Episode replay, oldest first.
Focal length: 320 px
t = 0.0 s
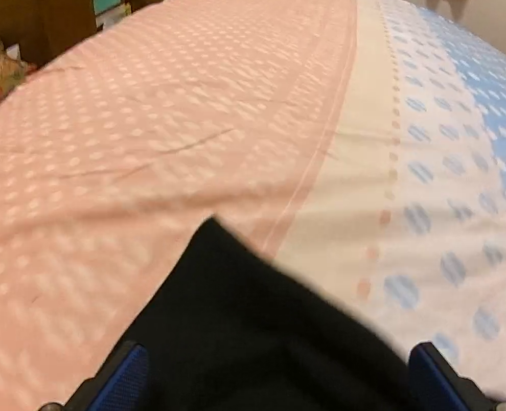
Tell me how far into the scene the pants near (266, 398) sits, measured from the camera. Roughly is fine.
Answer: About 13 centimeters.
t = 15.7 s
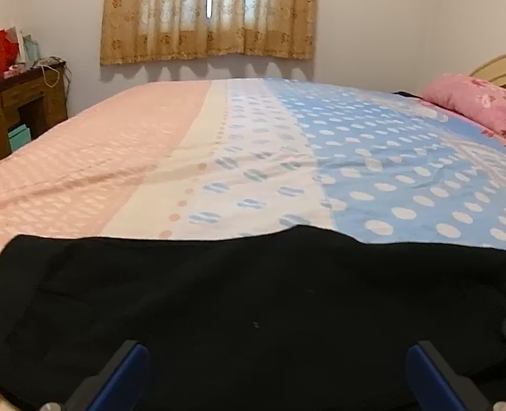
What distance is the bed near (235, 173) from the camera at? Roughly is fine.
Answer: About 39 centimeters.
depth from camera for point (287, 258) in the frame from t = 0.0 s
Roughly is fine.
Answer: About 18 centimeters.
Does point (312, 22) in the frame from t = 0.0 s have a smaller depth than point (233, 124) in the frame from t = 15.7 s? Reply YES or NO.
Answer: YES.
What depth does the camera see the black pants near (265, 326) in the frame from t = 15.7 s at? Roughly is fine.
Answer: About 17 centimeters.
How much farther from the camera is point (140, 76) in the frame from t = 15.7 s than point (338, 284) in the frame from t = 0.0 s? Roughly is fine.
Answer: 189 centimeters.
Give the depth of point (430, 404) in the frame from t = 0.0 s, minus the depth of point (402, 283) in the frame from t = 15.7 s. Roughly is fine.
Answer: -13 centimeters.
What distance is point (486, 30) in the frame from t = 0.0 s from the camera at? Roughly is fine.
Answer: About 132 centimeters.
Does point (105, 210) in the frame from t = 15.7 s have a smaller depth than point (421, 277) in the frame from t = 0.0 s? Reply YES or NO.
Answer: NO.
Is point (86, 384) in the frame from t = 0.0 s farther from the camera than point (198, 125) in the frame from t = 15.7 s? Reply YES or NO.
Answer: NO.
